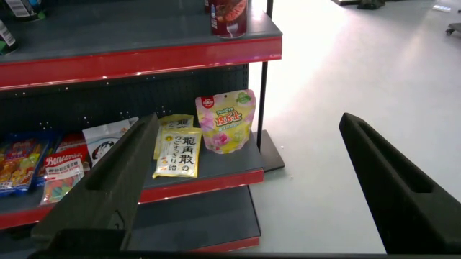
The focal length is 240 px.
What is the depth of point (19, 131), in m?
0.833
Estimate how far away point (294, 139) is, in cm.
170.2
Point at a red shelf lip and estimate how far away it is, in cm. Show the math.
Location: (90, 67)
Edges: (139, 50), (142, 75)
Apparent span = √((142 − 139)² + (75 − 50)²) = 25 px
Real span ≈ 4.1 cm
Depth = focal length × real span / apparent span = 240 × 4.1 / 25 = 39.4 cm
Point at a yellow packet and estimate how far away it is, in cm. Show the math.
Location: (180, 151)
Edges: (160, 151), (198, 155)
Apparent span = √((198 − 160)² + (155 − 151)²) = 38 px
Real span ≈ 12.2 cm
Depth = focal length × real span / apparent span = 240 × 12.2 / 38 = 77.1 cm
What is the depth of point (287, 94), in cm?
205.9
